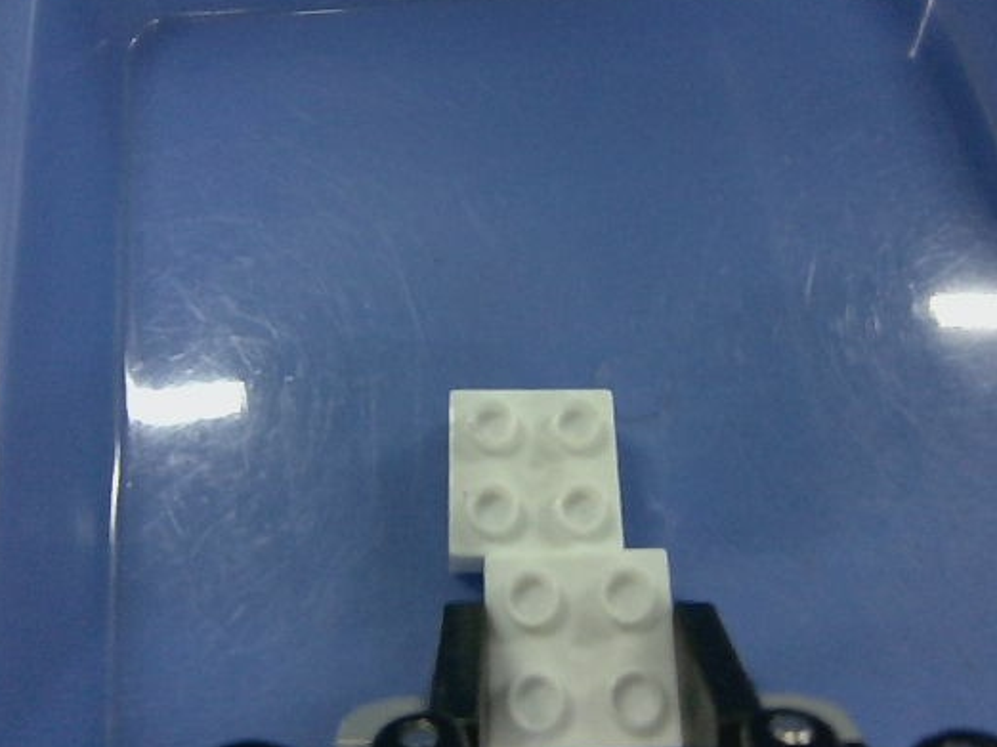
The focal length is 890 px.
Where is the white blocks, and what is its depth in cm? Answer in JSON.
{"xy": [558, 566], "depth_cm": 15.2}
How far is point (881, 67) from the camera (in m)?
0.24
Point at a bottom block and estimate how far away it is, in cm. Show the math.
Pixel: (531, 474)
Edges: (449, 476), (617, 476)
Apparent size = 617 − 449 = 168 px
Real size ≈ 3.1 cm
Distance from the camera = focal length × real size / apparent size = 890 × 3.1 / 168 = 16.4 cm
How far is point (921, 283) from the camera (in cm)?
20.9
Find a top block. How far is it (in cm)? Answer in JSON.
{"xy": [581, 650], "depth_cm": 14.7}
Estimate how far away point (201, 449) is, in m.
0.18
